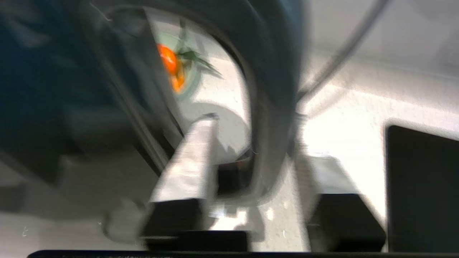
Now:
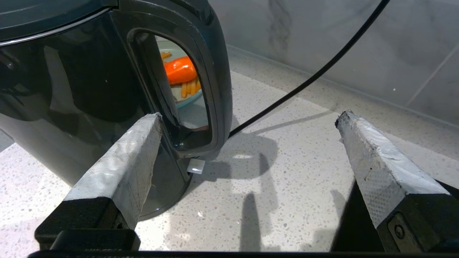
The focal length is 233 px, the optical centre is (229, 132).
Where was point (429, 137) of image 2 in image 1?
[449, 99]
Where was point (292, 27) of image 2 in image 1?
out of view
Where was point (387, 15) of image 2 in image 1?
out of view
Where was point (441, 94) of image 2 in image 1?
out of view
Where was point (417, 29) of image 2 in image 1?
out of view
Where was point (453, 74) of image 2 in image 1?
out of view
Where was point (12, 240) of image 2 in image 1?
out of view
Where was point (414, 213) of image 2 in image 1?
on the gripper
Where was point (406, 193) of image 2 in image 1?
on the gripper
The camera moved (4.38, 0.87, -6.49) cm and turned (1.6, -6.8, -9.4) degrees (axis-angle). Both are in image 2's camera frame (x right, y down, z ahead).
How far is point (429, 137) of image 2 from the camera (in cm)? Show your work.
Same point in image 1: (449, 99)
Lens distortion: small
Corrected for the turn = (449, 99) rotated by (-1.6, 6.8, 9.4) degrees = (510, 145)
Shift in x = 510 - 429 = 81 px
Pixels from centre = 510 - 229 = 281 px
Depth = (focal length × move right - pixels from centre × move ahead) / shift = (233 × 4.38 - 281 × (-6.49)) / 81 = (1020.54 - (-1823.69)) / 81 = 2844.23 / 81 = 35.1 cm
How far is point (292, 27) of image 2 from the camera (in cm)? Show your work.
Same point in image 1: out of view, so can't triangulate
Estimated depth ≈ 34.6 cm
